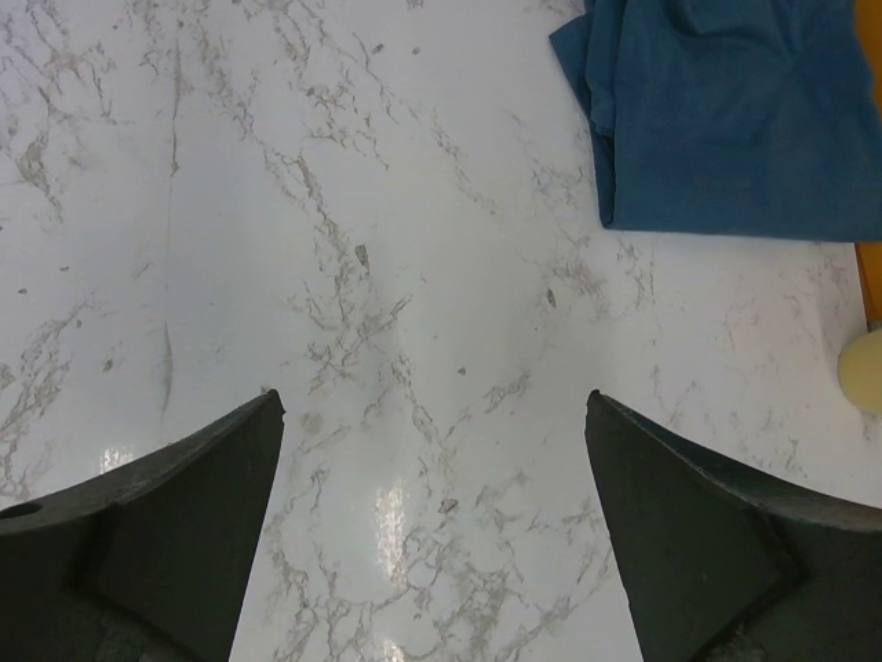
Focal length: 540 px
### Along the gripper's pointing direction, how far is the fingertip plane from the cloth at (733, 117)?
around 12 in

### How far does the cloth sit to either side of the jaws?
right: 9 in

